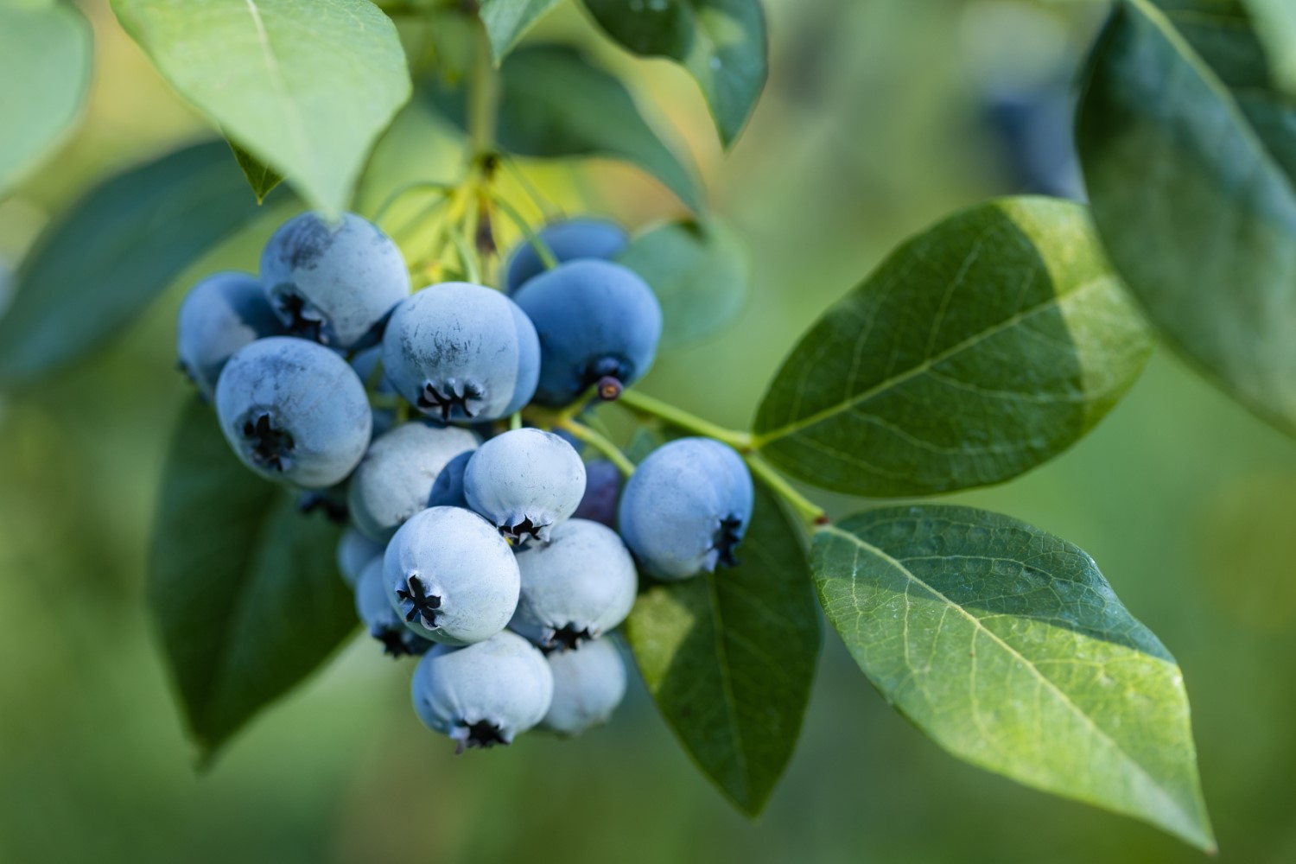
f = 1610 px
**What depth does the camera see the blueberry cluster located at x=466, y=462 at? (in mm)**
164 millimeters

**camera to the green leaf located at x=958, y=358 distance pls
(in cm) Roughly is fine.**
18 centimeters

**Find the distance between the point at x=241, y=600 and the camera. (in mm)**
221 millimeters

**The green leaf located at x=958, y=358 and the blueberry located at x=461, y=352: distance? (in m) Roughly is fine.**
0.06 meters

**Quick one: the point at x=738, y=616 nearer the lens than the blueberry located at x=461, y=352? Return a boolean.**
false

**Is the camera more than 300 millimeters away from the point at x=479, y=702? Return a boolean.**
false

